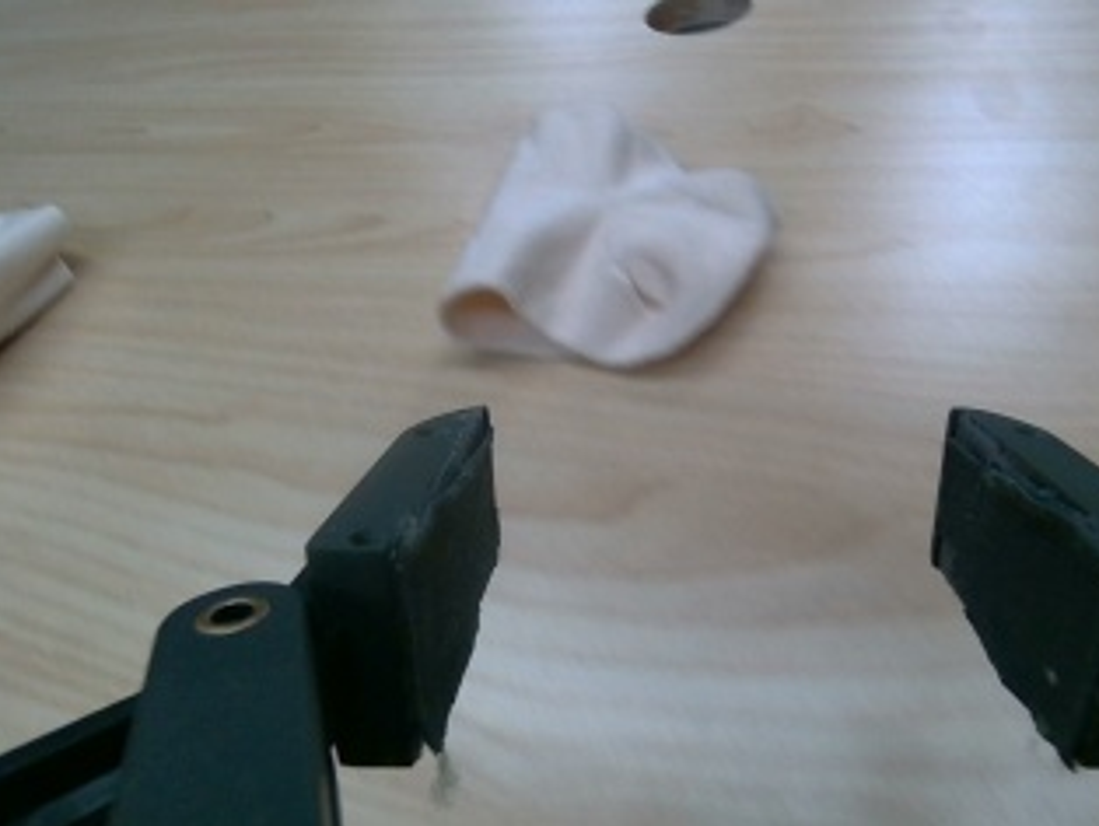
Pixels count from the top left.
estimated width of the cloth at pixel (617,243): 7.7 cm
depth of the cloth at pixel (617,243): 21.8 cm
